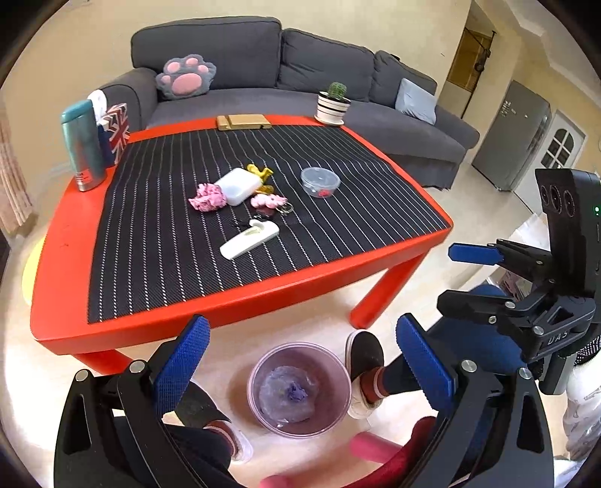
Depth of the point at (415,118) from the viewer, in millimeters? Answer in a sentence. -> The estimated depth of the point at (415,118) from the camera is 1346 millimeters.
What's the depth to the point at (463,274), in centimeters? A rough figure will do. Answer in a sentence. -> The distance between the lens and the point at (463,274) is 103 centimeters.
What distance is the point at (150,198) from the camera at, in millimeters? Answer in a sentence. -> The z-distance from the camera to the point at (150,198) is 277 millimeters.
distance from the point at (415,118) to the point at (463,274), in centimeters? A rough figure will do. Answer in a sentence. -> distance from the point at (415,118) to the point at (463,274) is roughly 116 centimeters
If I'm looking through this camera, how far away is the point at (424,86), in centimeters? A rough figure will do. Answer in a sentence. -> The point at (424,86) has a depth from the camera of 129 centimeters.
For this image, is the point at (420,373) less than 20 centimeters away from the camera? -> Yes.
